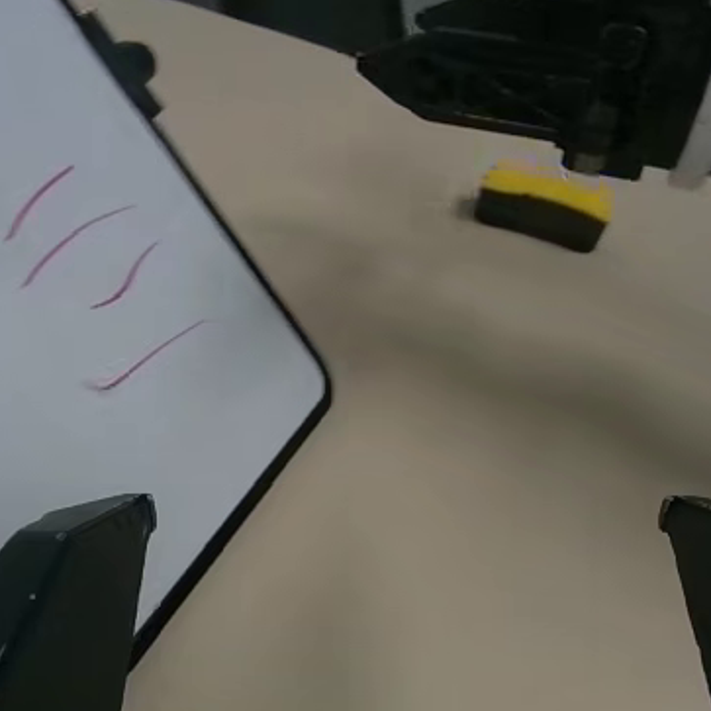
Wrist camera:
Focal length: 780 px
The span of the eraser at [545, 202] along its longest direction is 0.073 m.
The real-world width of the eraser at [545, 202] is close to 0.037 m.
